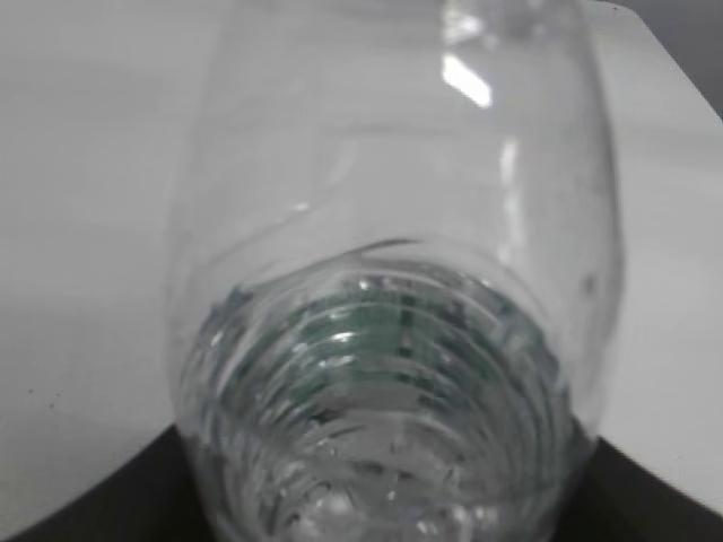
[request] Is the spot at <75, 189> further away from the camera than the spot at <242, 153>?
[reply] No
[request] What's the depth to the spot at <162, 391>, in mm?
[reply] Approximately 160mm
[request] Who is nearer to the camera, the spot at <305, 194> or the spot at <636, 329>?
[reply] The spot at <636, 329>
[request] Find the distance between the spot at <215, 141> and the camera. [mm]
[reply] Approximately 266mm
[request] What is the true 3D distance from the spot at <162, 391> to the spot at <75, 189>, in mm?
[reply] Approximately 104mm
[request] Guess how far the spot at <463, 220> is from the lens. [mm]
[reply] Approximately 245mm
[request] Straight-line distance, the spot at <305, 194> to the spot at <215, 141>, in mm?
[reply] Approximately 55mm
